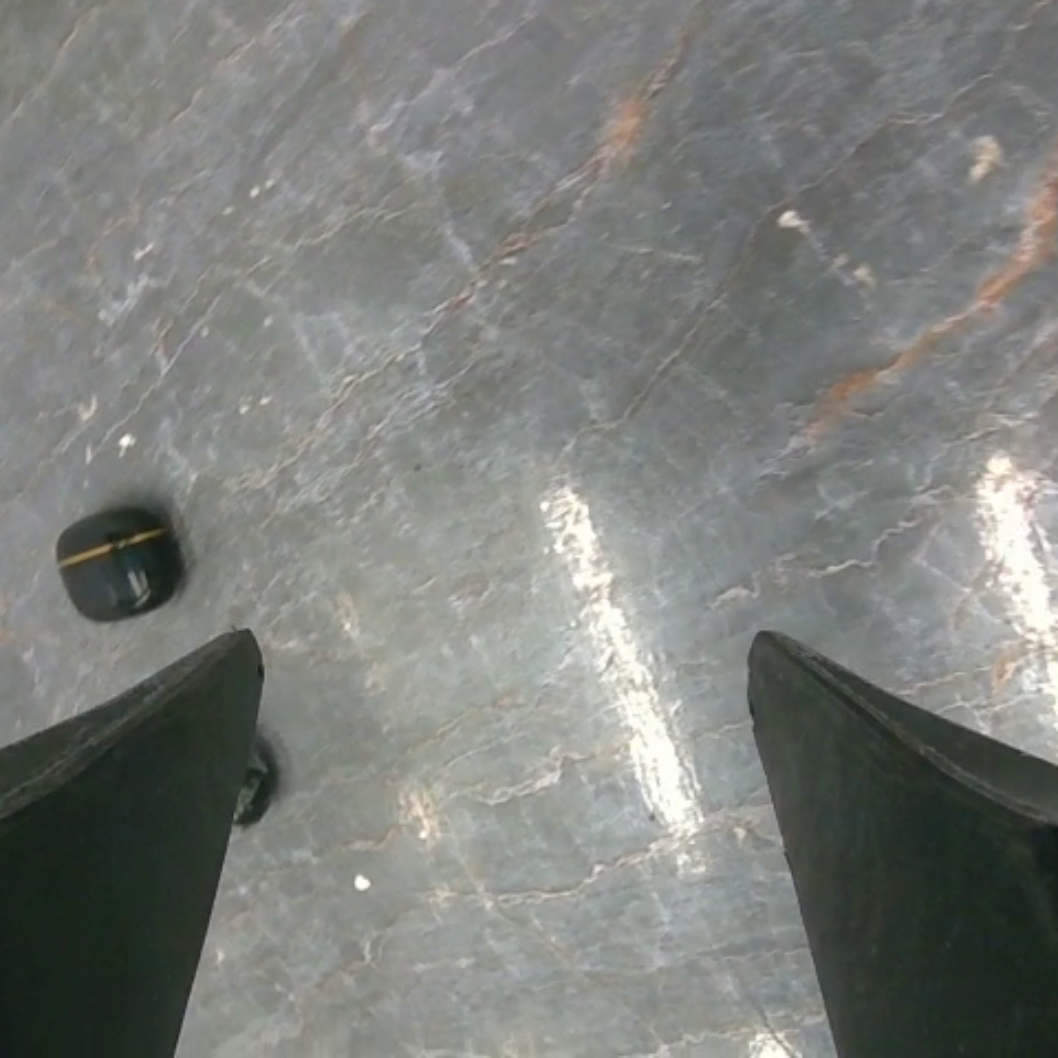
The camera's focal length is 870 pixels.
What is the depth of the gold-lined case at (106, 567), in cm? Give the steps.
Real size ~ 5.1 cm
Edge pixels: (62, 582), (179, 543)
Size in pixels = sqrt((179 - 62)**2 + (582 - 543)**2) = 123 px
Distance from the camera = focal length * real size / size in pixels = 870 * 5.1 / 123 = 36.1 cm
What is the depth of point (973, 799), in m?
0.078
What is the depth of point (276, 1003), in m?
0.381
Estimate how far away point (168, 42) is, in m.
0.307
